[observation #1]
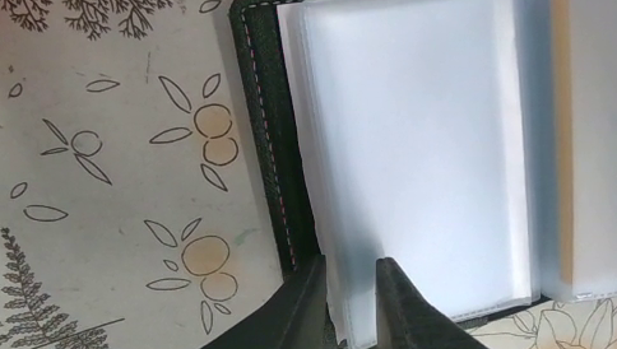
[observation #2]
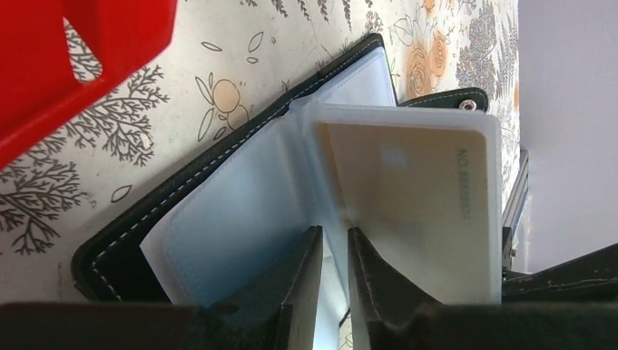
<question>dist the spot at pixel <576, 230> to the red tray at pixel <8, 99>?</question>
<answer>From the spot at pixel <576, 230> to the red tray at pixel <8, 99> it is 793 mm.</answer>
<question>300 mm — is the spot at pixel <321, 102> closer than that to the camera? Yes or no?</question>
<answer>yes</answer>
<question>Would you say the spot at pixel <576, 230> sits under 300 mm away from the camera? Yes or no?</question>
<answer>no</answer>
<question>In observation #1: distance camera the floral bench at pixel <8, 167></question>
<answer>The camera is separated from the floral bench at pixel <8, 167> by 141 mm.</answer>
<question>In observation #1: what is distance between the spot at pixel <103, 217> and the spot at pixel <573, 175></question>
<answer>The 3D distance between the spot at pixel <103, 217> and the spot at pixel <573, 175> comes to 128 mm.</answer>
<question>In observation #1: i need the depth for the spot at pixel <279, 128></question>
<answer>The range from the camera to the spot at pixel <279, 128> is 144 mm.</answer>
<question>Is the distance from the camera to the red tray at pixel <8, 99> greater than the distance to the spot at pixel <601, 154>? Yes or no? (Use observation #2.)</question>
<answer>no</answer>
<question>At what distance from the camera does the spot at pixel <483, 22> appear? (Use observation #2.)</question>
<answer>Measured from the camera, the spot at pixel <483, 22> is 358 mm away.</answer>
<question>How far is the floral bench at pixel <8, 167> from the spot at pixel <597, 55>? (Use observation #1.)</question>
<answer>The estimated distance from the spot at pixel <597, 55> to the floral bench at pixel <8, 167> is 154 mm.</answer>
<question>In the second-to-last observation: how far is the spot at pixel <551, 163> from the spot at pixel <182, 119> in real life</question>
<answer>The vector from the spot at pixel <182, 119> to the spot at pixel <551, 163> has a length of 103 mm.</answer>
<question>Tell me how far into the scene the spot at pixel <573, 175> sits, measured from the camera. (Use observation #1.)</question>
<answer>From the lens, the spot at pixel <573, 175> is about 148 mm away.</answer>
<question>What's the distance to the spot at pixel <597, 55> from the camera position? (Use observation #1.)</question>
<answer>The z-distance from the camera to the spot at pixel <597, 55> is 143 mm.</answer>
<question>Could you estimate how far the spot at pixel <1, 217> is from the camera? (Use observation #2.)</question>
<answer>The distance from the camera to the spot at pixel <1, 217> is 76 mm.</answer>
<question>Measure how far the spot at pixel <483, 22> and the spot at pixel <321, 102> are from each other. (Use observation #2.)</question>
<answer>The real-world distance between the spot at pixel <483, 22> and the spot at pixel <321, 102> is approximately 290 mm.</answer>
